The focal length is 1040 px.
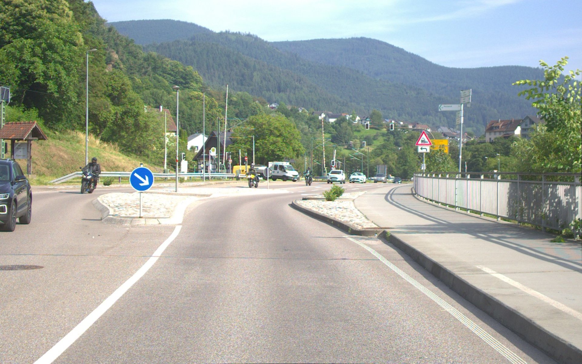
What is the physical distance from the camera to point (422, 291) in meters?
12.9

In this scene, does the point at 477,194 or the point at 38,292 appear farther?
the point at 477,194

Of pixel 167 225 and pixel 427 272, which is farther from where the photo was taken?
pixel 167 225

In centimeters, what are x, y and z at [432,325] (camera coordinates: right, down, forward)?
(138, 140, 998)

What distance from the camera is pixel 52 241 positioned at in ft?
62.4

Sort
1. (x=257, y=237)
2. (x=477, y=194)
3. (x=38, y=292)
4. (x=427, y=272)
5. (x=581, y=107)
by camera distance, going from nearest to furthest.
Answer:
1. (x=38, y=292)
2. (x=427, y=272)
3. (x=581, y=107)
4. (x=257, y=237)
5. (x=477, y=194)

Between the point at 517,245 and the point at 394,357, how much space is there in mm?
9640

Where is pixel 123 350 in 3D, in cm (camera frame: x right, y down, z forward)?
(-133, 138, 837)

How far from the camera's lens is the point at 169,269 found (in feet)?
48.5

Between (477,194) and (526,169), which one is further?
(477,194)

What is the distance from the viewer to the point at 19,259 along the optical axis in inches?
621

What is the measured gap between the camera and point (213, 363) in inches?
309

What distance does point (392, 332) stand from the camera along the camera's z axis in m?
9.41

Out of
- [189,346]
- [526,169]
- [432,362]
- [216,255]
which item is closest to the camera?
[432,362]

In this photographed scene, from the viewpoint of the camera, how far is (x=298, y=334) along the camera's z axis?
30.1 feet

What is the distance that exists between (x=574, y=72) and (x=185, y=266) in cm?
866

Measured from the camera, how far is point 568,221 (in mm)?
19658

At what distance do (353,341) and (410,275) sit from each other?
5.83 metres

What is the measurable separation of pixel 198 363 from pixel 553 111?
43.2ft

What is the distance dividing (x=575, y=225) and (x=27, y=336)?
12767 mm

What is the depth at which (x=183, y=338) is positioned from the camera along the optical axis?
29.5ft

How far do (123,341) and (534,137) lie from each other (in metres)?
15.3

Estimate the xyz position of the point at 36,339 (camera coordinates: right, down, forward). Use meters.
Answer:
(-2.16, 1.36, 8.85)
